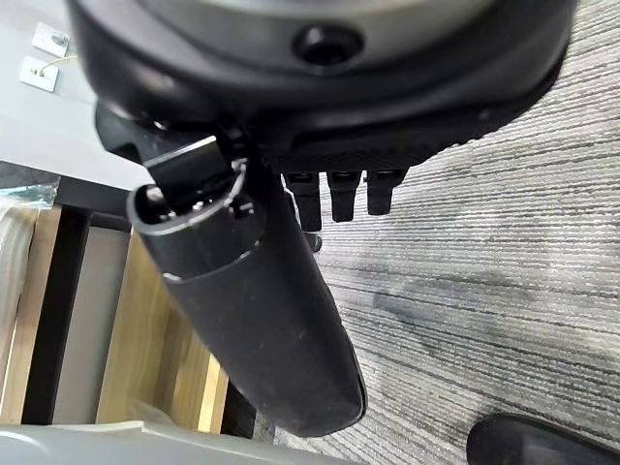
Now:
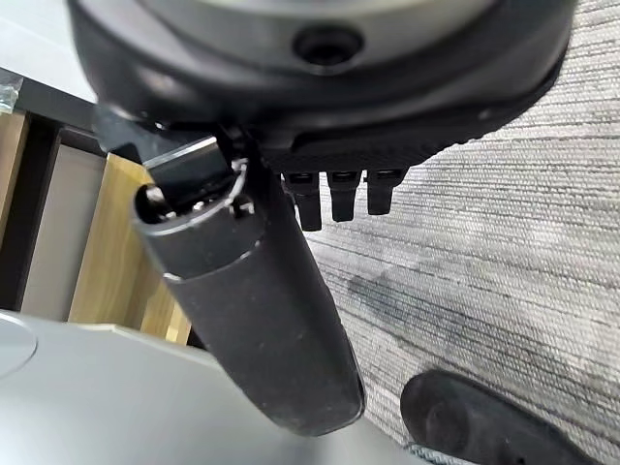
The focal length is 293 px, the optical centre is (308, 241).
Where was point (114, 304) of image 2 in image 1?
[144, 375]
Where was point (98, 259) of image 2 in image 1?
[127, 332]
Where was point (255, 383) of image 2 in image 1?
on the gripper
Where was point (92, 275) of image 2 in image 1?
[122, 349]
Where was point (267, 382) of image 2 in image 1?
on the gripper
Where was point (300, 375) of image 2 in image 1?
on the gripper
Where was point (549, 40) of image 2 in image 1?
on the gripper
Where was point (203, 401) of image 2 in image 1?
out of view
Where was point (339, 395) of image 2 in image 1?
on the gripper
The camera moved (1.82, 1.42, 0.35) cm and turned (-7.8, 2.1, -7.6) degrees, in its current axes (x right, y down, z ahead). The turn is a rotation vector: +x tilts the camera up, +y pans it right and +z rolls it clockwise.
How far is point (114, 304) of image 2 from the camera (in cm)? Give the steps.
Match in image 1: (144, 375)
Lens distortion: small
Corrected for the turn = (144, 375) rotated by (7.8, -2.1, 7.6) degrees = (124, 309)
Shift in x = 124 − 114 = 10 px
Pixels from centre = 124 − 308 = -184 px
Depth = (focal length × move right − pixels from centre × move ahead) ÷ shift = (293 × 1.82 − (-184) × 0.35) ÷ 10 = (533.26 − (-64.4)) ÷ 10 = 597.66 ÷ 10 = 59.8 cm
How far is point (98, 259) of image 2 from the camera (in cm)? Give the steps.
Match in image 1: (127, 332)
Lens distortion: small
Corrected for the turn = (127, 332) rotated by (7.8, -2.1, 7.6) degrees = (109, 267)
Shift in x = 109 − 98 = 11 px
Pixels from centre = 109 − 308 = -199 px
Depth = (focal length × move right − pixels from centre × move ahead) ÷ shift = (293 × 1.82 − (-199) × 0.35) ÷ 11 = (533.26 − (-69.65)) ÷ 11 = 602.91 ÷ 11 = 54.8 cm
